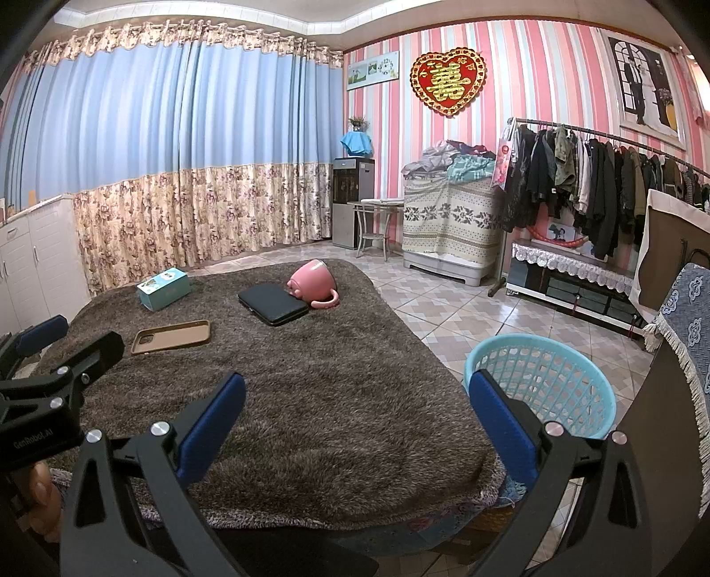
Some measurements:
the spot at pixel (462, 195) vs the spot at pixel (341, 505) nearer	the spot at pixel (341, 505)
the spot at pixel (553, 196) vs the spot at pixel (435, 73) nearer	the spot at pixel (553, 196)
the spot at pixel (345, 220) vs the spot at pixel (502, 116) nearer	the spot at pixel (502, 116)
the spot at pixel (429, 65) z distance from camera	200 cm
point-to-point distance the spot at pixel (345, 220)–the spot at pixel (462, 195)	147 cm
